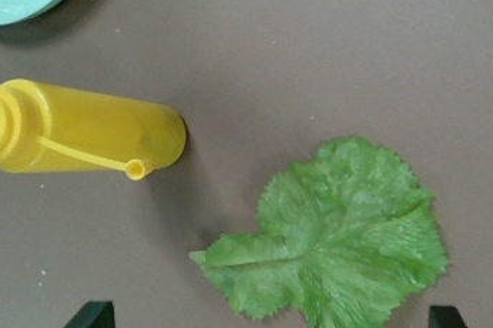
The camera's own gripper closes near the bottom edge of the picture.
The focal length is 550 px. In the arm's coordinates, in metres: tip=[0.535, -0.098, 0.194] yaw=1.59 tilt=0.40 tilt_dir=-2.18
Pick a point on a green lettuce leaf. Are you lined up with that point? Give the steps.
Green lettuce leaf: pixel (348, 243)
Spot straight below the gripper: (389, 246)
Error right in the image ≈ -0.026 m
Error up in the image ≈ 0.001 m
Image right, in the arm's axes = (cos(yaw), sin(yaw)) = (cos(1.59), sin(1.59)) = (-0.019, 1.000)
Image up, in the arm's axes = (-sin(yaw), cos(yaw)) = (-1.000, -0.019)
Move = error right × image right + error up × image up = -0.026 × (-0.019, 1.000) + 0.001 × (-1.000, -0.019) = (-0.001, -0.026) m
New position = tip + move = (0.535, -0.098) + (-0.001, -0.026) = (0.534, -0.124) m
Length of the move = √((-0.001)² + (-0.026)²) = 0.026 m
Lined up (within 0.02 m)? 0.026 ≥ 0.02, so no
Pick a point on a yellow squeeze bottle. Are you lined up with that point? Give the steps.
Yellow squeeze bottle: pixel (22, 126)
Spot straight below the gripper: (389, 246)
Error right in the image ≈ -0.152 m
Error up in the image ≈ 0.069 m
Image right, in the arm's axes = (cos(yaw), sin(yaw)) = (cos(1.59), sin(1.59)) = (-0.019, 1.000)
Image up, in the arm's axes = (-sin(yaw), cos(yaw)) = (-1.000, -0.019)
Move = error right × image right + error up × image up = -0.152 × (-0.019, 1.000) + 0.069 × (-1.000, -0.019) = (-0.066, -0.153) m
New position = tip + move = (0.535, -0.098) + (-0.066, -0.153) = (0.469, -0.251) m
Length of the move = √((-0.066)² + (-0.153)²) = 0.167 m
Lined up (within 0.02 m)? 0.167 ≥ 0.02, so no
